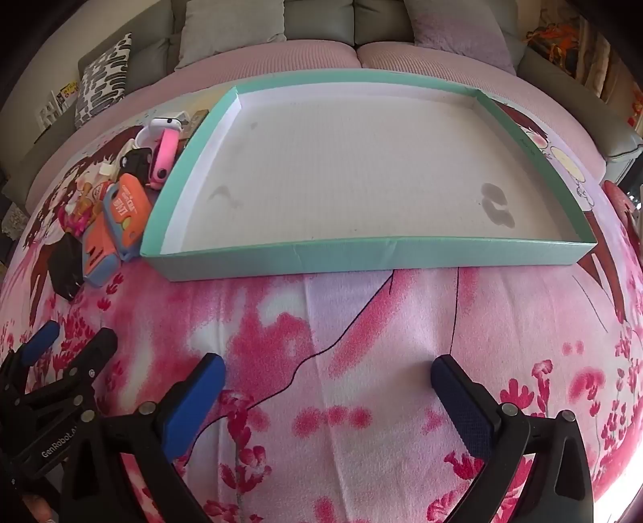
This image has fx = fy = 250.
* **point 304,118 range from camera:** 19.3 cm
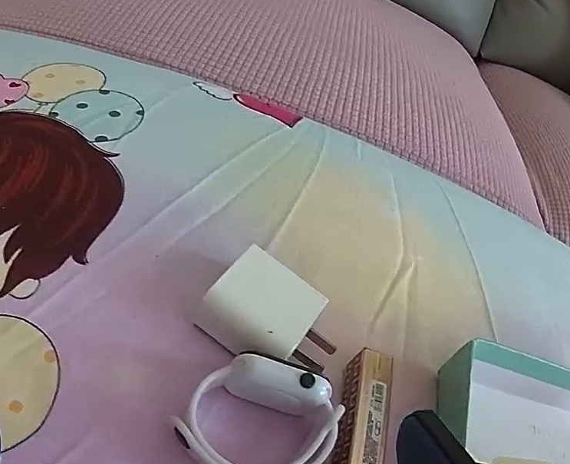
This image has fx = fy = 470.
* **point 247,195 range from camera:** 26.2 cm
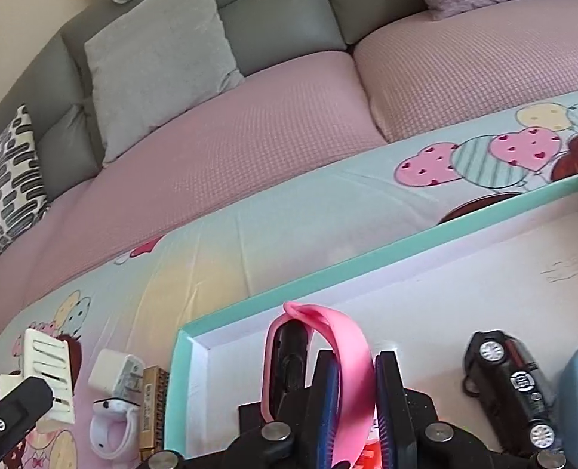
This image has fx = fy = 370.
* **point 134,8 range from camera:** 77.7 cm
